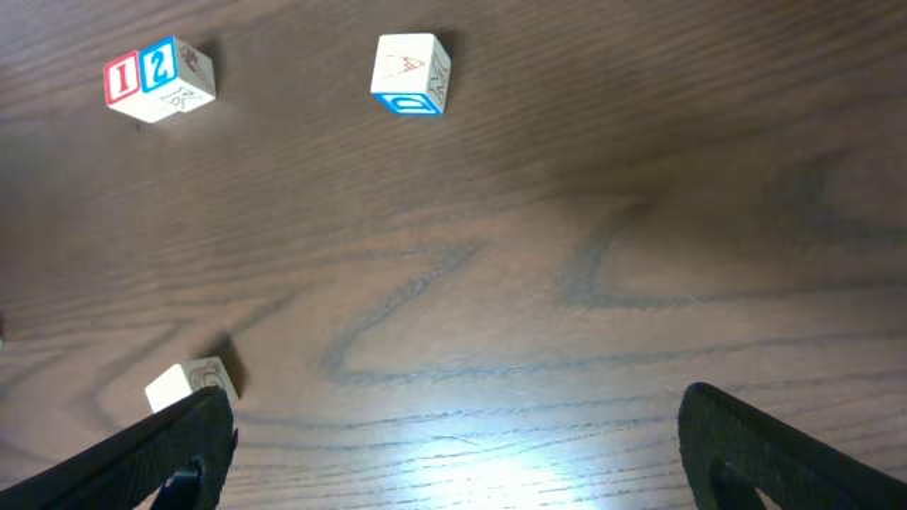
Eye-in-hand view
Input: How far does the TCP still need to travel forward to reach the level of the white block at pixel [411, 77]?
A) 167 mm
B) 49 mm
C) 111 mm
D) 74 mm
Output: A) 167 mm
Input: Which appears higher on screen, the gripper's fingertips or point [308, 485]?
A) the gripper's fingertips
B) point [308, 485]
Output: A) the gripper's fingertips
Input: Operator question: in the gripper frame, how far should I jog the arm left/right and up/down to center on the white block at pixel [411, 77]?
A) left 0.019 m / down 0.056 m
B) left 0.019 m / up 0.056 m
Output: B) left 0.019 m / up 0.056 m
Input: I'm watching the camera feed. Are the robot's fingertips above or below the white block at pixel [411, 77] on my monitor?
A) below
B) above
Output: A) below
